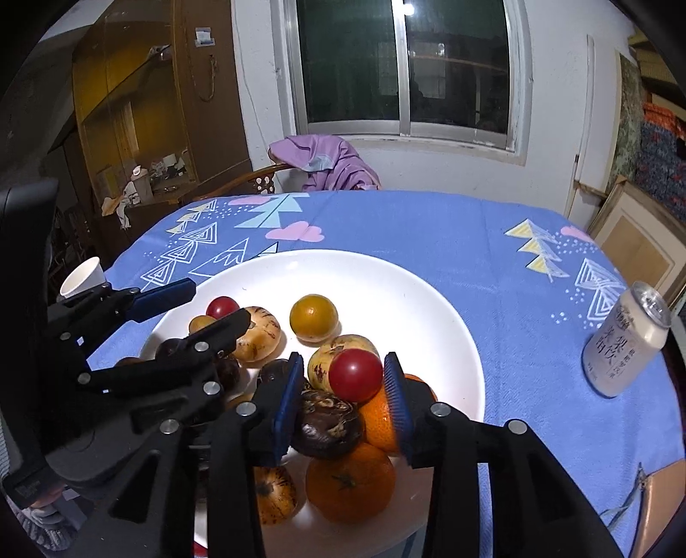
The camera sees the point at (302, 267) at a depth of 9.9 inches.
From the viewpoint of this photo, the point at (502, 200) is 40.9 inches away.
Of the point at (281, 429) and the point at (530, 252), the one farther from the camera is the point at (530, 252).
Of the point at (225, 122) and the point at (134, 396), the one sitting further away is the point at (225, 122).
